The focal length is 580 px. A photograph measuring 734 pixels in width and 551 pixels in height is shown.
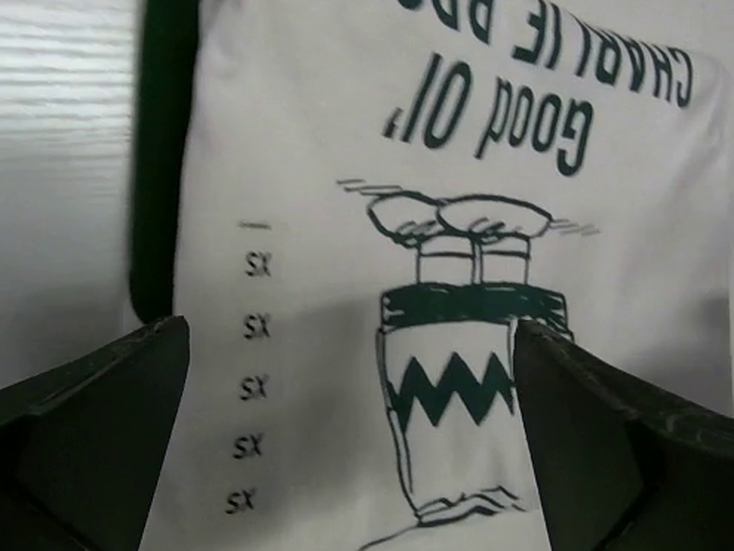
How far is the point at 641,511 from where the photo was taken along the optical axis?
0.079 meters

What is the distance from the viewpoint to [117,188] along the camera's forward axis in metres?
0.179

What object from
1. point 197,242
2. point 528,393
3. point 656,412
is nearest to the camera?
point 656,412

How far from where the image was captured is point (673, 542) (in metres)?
0.070

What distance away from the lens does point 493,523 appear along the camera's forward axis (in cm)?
30.4

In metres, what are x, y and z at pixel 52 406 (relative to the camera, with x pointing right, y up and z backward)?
(-0.048, -0.020, -0.089)

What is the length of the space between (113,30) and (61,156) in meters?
0.040

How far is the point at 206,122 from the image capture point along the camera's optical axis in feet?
0.542

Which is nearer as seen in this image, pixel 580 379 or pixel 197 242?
pixel 580 379

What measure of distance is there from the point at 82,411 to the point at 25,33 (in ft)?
0.391

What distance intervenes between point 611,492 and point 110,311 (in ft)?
0.508

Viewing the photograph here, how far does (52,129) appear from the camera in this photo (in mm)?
167

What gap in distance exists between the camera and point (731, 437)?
7.5cm

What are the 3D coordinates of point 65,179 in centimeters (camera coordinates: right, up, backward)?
(-8.9, 2.8, -17.2)

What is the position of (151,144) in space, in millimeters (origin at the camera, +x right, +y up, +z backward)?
(-64, 39, -174)

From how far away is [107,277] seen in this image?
18.3 centimetres

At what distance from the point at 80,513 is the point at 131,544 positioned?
0.083 ft

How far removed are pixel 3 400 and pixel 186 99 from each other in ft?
0.357

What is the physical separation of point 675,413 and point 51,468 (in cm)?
9.4

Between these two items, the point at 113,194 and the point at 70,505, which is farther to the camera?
the point at 113,194

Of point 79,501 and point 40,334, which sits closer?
point 79,501

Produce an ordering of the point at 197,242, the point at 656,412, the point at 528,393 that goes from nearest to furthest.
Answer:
the point at 656,412
the point at 528,393
the point at 197,242

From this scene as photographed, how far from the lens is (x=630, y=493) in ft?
0.267
